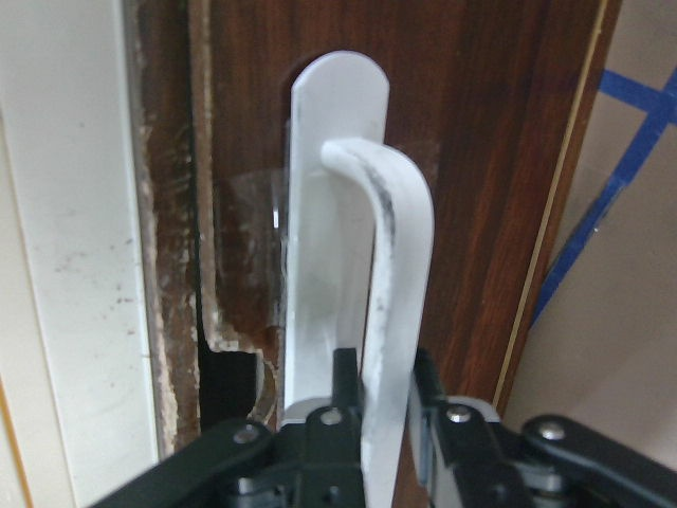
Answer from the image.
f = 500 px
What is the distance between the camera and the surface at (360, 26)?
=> Approximately 139 mm
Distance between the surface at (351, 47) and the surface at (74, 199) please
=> Approximately 83 mm
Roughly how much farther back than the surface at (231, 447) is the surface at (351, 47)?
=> Approximately 38 mm
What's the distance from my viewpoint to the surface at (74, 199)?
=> Approximately 123 mm
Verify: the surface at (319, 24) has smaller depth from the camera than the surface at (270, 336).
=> Yep
